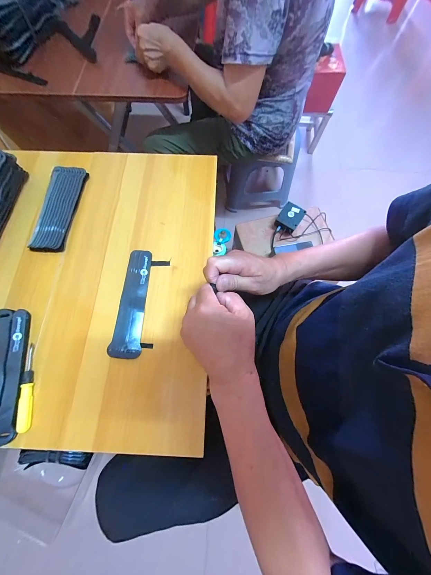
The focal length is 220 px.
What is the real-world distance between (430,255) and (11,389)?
572mm

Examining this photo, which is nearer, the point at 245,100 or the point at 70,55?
the point at 245,100

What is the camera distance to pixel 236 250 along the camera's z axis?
32.5 centimetres

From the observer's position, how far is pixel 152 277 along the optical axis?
412mm

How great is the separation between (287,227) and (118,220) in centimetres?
50.6

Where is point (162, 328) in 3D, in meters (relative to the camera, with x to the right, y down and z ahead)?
(-0.095, 0.073, 0.387)

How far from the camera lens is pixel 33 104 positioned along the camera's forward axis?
624 mm

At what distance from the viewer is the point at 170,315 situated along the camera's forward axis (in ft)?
1.295

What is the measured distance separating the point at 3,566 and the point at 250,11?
1605mm

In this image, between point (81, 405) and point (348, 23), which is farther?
point (348, 23)

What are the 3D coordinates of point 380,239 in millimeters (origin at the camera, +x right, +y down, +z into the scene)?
(254, -74, 332)

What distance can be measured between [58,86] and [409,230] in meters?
0.993

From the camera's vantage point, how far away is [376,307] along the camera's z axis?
0.762ft

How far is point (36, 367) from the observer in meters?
0.356

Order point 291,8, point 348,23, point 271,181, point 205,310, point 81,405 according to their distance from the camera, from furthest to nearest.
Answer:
point 348,23
point 271,181
point 291,8
point 81,405
point 205,310

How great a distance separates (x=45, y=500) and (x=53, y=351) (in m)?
0.766

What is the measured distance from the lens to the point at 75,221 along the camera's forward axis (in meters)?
0.456

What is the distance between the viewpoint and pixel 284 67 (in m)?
0.503

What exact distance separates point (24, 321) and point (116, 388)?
0.649ft

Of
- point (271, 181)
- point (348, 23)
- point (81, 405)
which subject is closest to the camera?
point (81, 405)

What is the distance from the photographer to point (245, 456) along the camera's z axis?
0.225 meters

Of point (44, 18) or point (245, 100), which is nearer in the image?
point (245, 100)

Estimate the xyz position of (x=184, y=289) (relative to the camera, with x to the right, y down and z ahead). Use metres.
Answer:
(-0.059, 0.003, 0.410)
